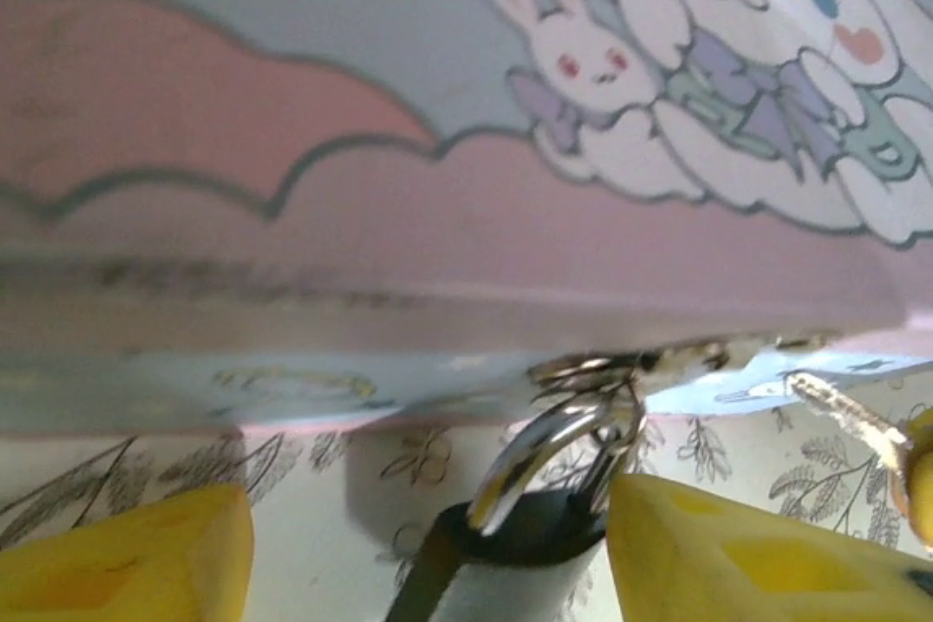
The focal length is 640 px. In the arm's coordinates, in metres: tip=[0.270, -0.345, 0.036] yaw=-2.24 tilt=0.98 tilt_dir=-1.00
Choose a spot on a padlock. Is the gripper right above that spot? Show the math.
Padlock: at (530, 520)
Spot straight below the gripper: (429, 511)
Error right in the image: about 0.011 m
Error up in the image: about -0.003 m
Image right, in the arm's axes = (cos(yaw), sin(yaw)) = (cos(-2.24), sin(-2.24)) = (-0.620, -0.784)
Image up, in the arm's axes = (-sin(yaw), cos(yaw)) = (0.784, -0.620)
Move = error right * image right + error up * image up = 0.011 * (-0.620, -0.784) + (-0.003) * (0.784, -0.620) = (-0.009, -0.007) m
New position = tip + move = (0.270, -0.345) + (-0.009, -0.007) = (0.261, -0.352) m
Distance to move = sqrt((-0.009)^2 + (-0.007)^2) = 0.011 m
Lined up (within 0.02 m)? 0.011 < 0.02, so yes
